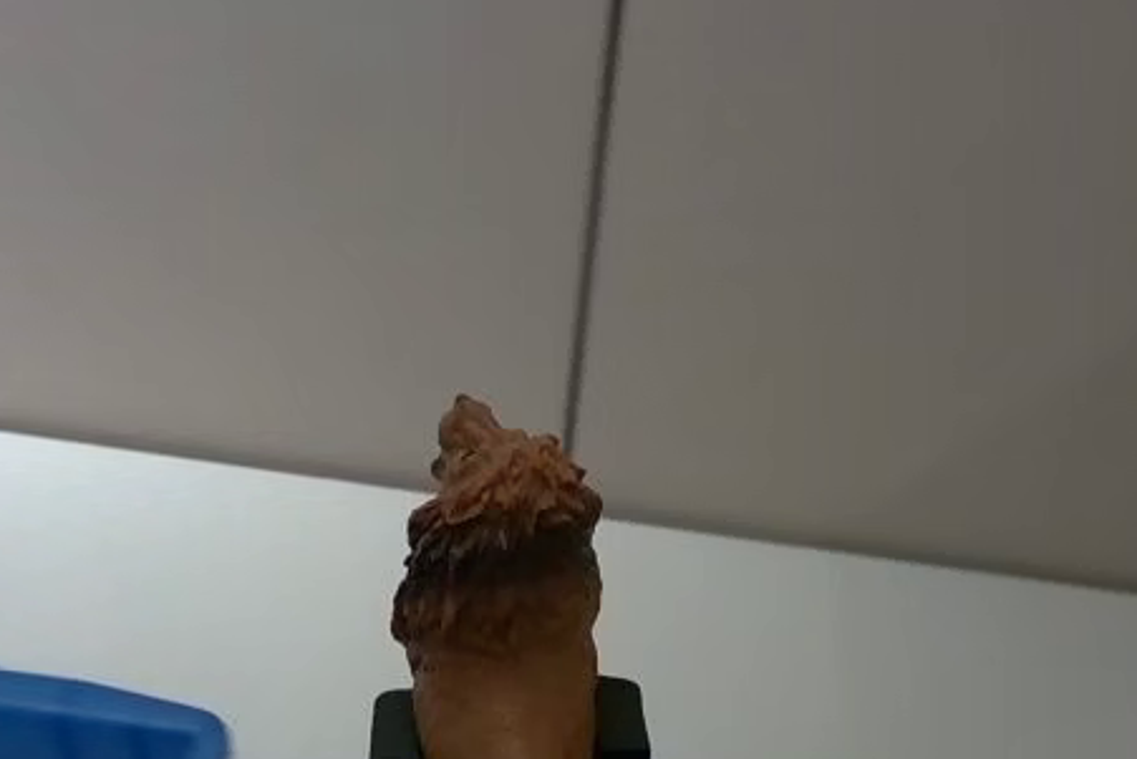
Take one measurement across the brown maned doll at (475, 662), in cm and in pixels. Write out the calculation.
Physical span ≈ 3.0 cm
Edge pixels: (408, 661), (595, 664)
Apparent span = √((595 - 408)² + (664 - 661)²) = 187 px
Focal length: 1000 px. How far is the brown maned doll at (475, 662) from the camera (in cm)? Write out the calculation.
Depth = focal length × physical span / apparent span = 1000 × 3.0 / 187 = 16.0 cm
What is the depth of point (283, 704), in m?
0.388
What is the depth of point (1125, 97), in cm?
37.9
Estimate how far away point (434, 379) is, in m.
0.504
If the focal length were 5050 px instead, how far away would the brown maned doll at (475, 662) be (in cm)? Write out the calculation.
Depth = focal length × physical span / apparent span = 5050 × 3.0 / 187 = 81.0 cm
